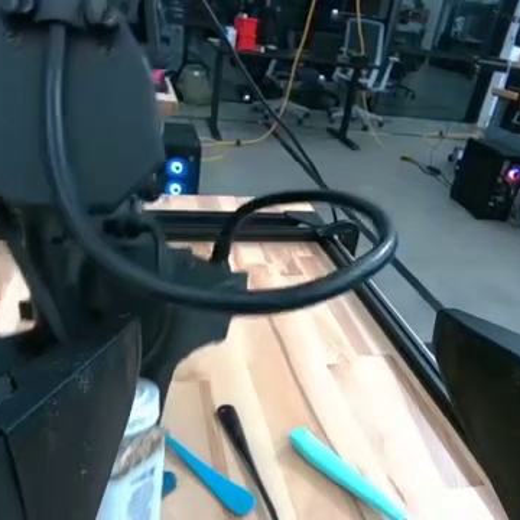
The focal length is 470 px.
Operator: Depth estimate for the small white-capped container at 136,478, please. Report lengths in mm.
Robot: 242
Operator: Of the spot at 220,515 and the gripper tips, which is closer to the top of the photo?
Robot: the gripper tips
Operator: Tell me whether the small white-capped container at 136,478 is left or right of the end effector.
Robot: left
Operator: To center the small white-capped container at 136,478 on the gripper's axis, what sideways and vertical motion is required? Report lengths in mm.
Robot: left 72, then down 136
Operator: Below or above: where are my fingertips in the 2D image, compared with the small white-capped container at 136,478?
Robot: above
